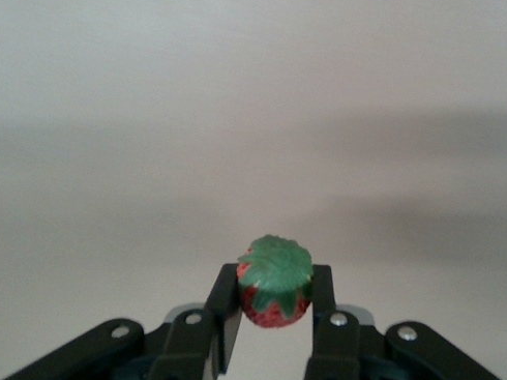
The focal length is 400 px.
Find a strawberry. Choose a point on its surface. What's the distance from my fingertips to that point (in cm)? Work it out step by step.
Where the fingertips would meet: at (278, 289), depth ≈ 16.4 cm
Strawberry: at (275, 270), depth ≈ 14.2 cm
Ahead = object depth − fingertip depth = 14.2 − 16.4 = -2.2 cm
Right of the fingertips ≈ 0.0 cm
Down from the fingertips ≈ -1.4 cm
Distance = √(ahead² + right² + down²) = √((-2.2)² + 0.0² + (-1.4)²) = 2.6 cm
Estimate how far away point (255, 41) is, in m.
0.264
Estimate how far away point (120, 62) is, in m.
0.274
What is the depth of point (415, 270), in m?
0.290
